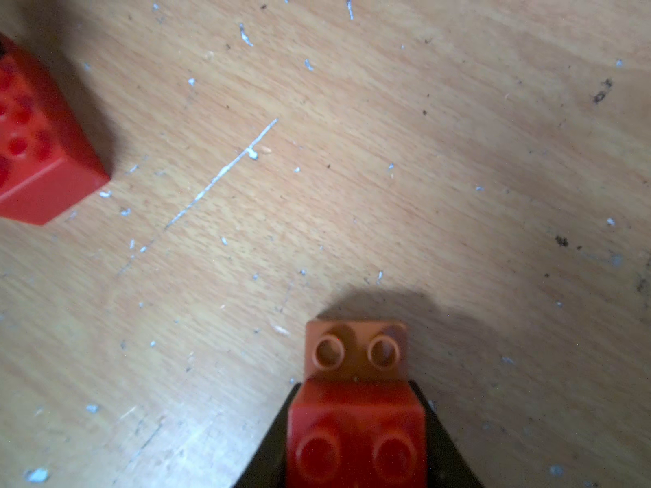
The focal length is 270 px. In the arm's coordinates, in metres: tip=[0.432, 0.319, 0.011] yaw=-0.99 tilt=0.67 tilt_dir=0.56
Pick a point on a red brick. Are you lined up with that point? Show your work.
Red brick: pixel (355, 439)
Going straight down, the gripper lands at: (349, 397)
Gap right in the image ~ 0.001 m
Gap up in the image ~ -0.001 m
Image right, in the arm's axes = (cos(yaw), sin(yaw)) = (cos(-0.99), sin(-0.99)) = (0.549, -0.836)
Image up, in the arm's axes = (-sin(yaw), cos(yaw)) = (0.836, 0.549)
Move = gap right * image right + gap up * image up = 0.001 * (0.549, -0.836) + (-0.001) * (0.836, 0.549) = (0.000, -0.001) m
Goal = tip + move = (0.432, 0.319) + (0.000, -0.001) = (0.432, 0.318) m
Length of the move = sqrt(0.000**2 + (-0.001)**2) = 0.001 m
Lined up (within 0.02 m)? 0.001 < 0.02, so yes
